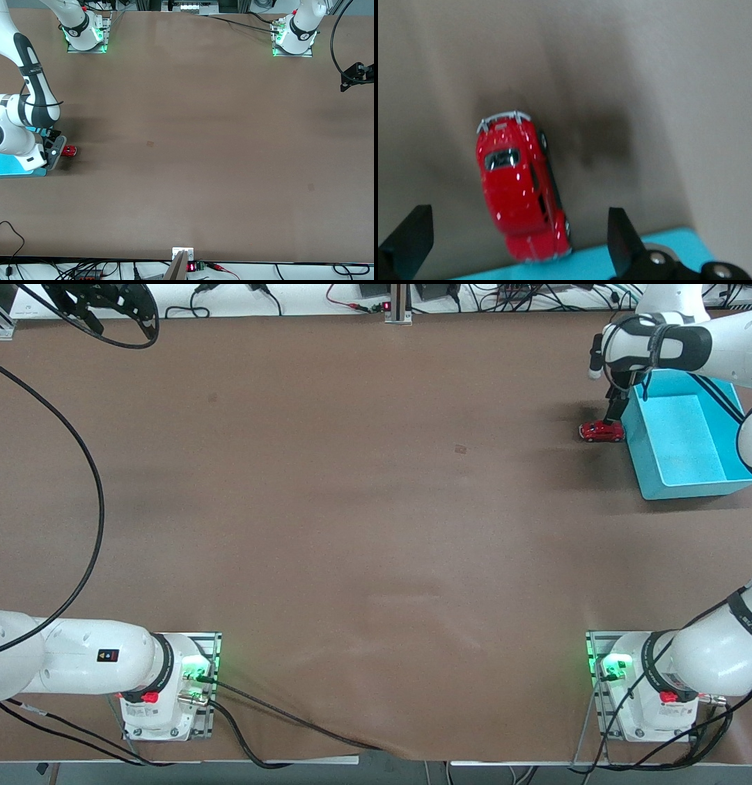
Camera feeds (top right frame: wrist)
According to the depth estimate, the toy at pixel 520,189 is nineteen centimetres from the camera.
